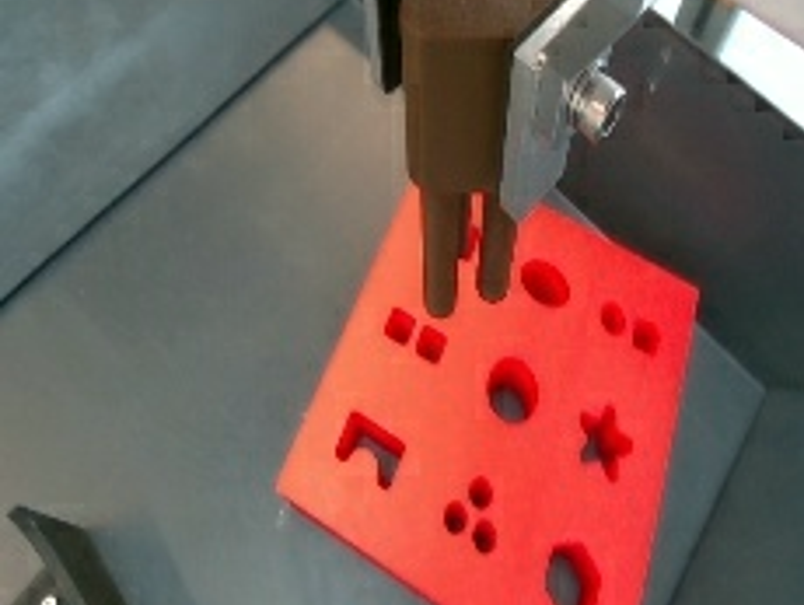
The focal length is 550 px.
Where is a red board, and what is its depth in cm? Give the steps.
Location: (403, 452)
Endpoints: (336, 348), (658, 492)
Size in pixels = sqrt((658 - 336)^2 + (492 - 348)^2) = 353 px
Actual size: about 23.0 cm
Distance from the camera = focal length * actual size / size in pixels = 550 * 23.0 / 353 = 35.8 cm
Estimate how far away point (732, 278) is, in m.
0.422
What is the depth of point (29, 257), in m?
0.450
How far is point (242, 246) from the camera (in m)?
0.474
